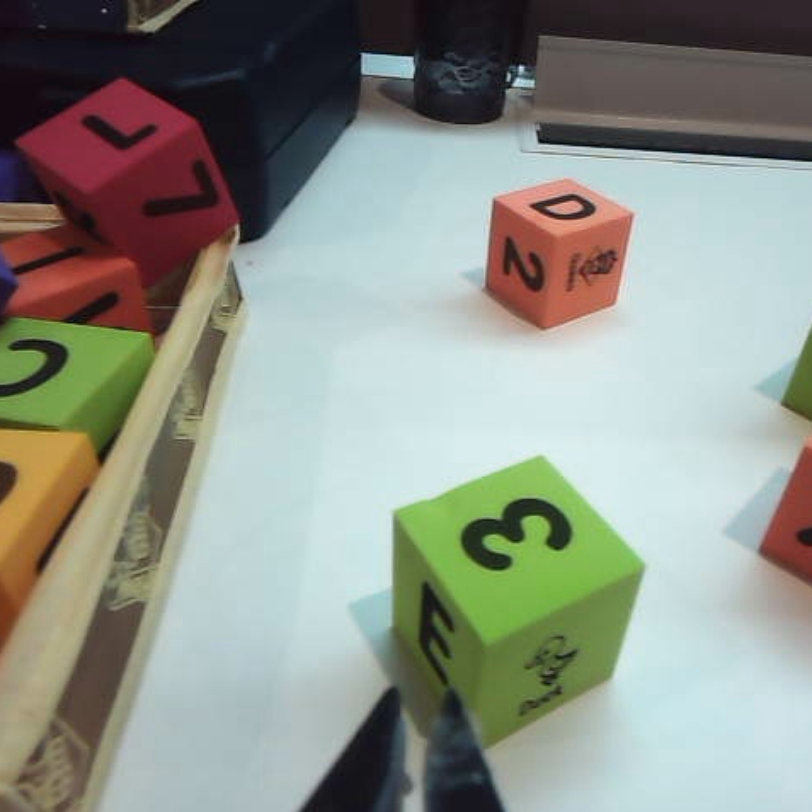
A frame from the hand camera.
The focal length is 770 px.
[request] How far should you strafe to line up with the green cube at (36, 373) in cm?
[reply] 13.6 centimeters to the left
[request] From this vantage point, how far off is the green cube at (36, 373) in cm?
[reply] 24.4 centimeters
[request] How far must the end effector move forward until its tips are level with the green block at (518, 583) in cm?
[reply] 8.5 centimeters
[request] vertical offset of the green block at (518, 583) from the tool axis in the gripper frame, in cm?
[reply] 5.4 centimeters down
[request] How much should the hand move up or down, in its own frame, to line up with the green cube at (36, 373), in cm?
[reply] 2.9 centimeters down
